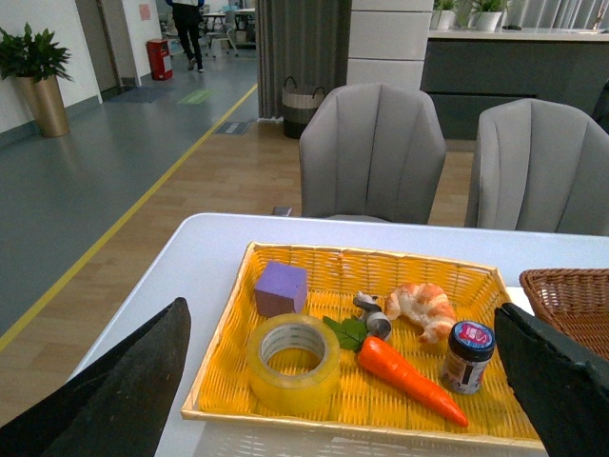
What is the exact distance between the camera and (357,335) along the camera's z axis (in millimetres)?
489

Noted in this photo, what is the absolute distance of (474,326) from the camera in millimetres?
439

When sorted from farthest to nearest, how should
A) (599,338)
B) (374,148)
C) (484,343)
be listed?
1. (374,148)
2. (599,338)
3. (484,343)

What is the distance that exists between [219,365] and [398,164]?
0.892 metres

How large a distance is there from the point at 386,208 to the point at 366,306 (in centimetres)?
76.5

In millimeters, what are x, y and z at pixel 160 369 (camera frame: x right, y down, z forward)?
(-31, 30, 83)

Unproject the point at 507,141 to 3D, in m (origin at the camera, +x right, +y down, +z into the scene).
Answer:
(0.542, -0.245, 1.000)

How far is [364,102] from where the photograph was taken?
1117 mm

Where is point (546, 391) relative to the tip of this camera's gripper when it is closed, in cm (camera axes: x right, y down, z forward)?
(4.4, 1.3, -2.0)

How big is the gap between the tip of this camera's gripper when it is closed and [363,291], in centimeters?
51.5

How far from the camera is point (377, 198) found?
1253 millimetres

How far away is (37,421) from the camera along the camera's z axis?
0.060 m

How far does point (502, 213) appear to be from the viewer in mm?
1063

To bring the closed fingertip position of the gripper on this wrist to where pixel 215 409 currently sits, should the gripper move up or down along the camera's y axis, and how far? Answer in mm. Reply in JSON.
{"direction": "down", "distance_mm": 161}

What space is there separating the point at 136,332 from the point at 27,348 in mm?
1861

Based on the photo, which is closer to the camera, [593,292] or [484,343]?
[484,343]

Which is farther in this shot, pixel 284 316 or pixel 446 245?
pixel 446 245

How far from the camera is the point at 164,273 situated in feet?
2.234

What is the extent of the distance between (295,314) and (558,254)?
57.2 centimetres

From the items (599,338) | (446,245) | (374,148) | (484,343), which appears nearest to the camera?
(484,343)

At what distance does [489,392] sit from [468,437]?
4.80 inches

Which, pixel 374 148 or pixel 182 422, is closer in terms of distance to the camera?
pixel 182 422

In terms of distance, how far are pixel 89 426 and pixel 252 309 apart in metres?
0.501

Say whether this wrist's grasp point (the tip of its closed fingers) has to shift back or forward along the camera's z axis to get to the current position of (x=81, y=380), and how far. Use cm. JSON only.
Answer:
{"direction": "back", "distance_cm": 3.2}

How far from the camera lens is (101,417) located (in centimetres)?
6.4

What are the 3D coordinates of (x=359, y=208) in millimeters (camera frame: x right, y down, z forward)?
(190, -84, 1298)

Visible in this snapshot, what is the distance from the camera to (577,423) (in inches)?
2.91
